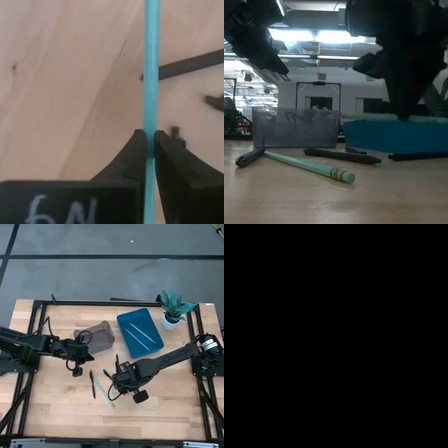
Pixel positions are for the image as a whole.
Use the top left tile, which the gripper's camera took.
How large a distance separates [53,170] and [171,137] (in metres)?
0.099

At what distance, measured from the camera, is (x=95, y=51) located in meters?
0.146

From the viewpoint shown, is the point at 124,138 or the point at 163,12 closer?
the point at 163,12

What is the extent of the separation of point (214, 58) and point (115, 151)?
0.100 metres

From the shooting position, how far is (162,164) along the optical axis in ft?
0.271

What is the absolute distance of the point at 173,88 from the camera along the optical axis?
0.148 meters

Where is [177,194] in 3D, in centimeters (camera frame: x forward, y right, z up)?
(6.7, 2.2, -2.8)

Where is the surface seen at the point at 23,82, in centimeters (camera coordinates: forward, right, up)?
(15.4, -6.5, 2.2)

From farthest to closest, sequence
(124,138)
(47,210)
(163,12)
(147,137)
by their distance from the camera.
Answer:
1. (124,138)
2. (163,12)
3. (147,137)
4. (47,210)

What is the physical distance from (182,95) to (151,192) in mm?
79

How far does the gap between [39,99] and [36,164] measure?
53 mm

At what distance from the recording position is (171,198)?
2.91 inches

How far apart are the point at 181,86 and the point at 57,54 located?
9.4cm

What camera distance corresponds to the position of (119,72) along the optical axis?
14.8 cm

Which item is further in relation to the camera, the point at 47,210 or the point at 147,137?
the point at 147,137

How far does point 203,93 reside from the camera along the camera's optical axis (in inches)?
5.80

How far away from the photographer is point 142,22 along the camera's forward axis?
0.140 meters

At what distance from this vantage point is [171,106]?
5.93 inches

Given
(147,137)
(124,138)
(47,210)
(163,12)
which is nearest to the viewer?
(47,210)

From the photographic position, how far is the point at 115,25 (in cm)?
14.2

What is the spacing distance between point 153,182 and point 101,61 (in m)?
0.091

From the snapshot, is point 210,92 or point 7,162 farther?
point 7,162

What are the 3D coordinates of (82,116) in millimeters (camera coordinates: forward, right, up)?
(156, -22, -4)
